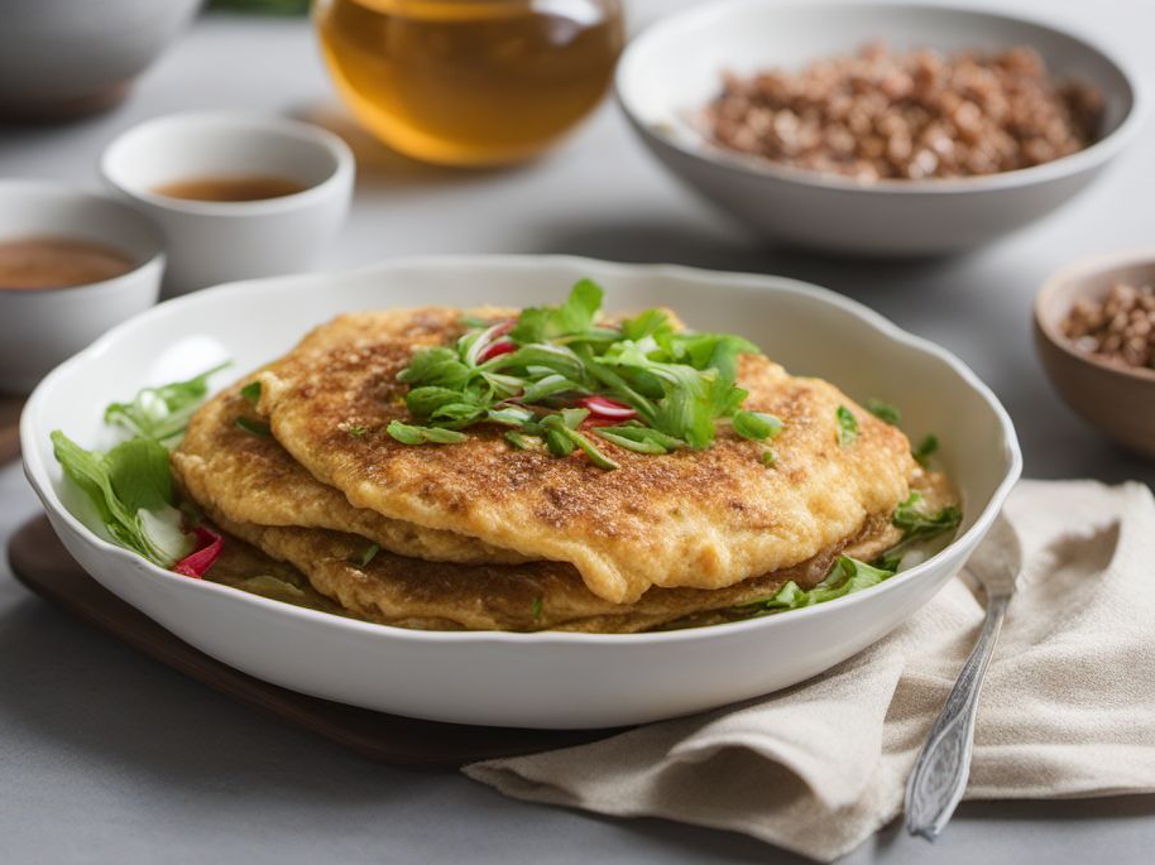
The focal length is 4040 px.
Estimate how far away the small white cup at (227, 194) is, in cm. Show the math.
Opposite edges: (101, 175), (354, 175)
Actual span across the view ≈ 8.3 cm
Span in pixels = 354 - 101 = 253 px
Depth = focal length * actual span / span in pixels = 4040 * 8.3 / 253 = 132.5 cm
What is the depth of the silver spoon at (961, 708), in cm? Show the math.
Opposite edges: (1007, 518), (922, 838)
Actual span across the view ≈ 9.0 cm
Span in pixels = sqrt((1007 - 922)^2 + (838 - 518)^2) = 331 px
Depth = focal length * actual span / span in pixels = 4040 * 9.0 / 331 = 109.8 cm
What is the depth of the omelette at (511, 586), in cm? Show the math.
Opposite edges: (181, 436), (942, 538)
Actual span across the view ≈ 21.2 cm
Span in pixels = sqrt((942 - 181)^2 + (538 - 436)^2) = 768 px
Depth = focal length * actual span / span in pixels = 4040 * 21.2 / 768 = 111.5 cm
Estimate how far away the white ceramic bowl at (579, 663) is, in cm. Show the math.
Opposite edges: (27, 476), (1019, 476)
Actual span across the view ≈ 27.1 cm
Span in pixels = 1019 - 27 = 992 px
Depth = focal length * actual span / span in pixels = 4040 * 27.1 / 992 = 110.4 cm
